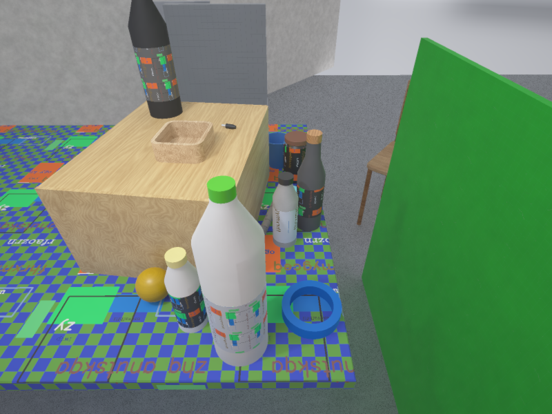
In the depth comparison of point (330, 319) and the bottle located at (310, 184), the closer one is point (330, 319).
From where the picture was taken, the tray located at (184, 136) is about 654 millimetres away.
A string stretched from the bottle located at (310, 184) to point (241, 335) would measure 334 millimetres.
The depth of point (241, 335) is 440 millimetres.
